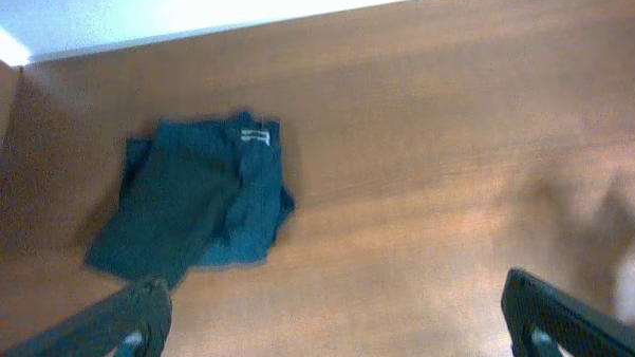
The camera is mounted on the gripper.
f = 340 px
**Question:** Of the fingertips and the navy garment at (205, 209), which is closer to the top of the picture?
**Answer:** The navy garment at (205, 209).

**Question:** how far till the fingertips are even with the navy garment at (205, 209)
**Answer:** 337 millimeters.

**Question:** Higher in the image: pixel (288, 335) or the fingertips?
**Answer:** The fingertips.

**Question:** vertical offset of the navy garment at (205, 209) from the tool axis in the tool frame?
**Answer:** Down 194 millimeters.

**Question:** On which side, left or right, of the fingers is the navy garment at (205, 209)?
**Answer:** Left.

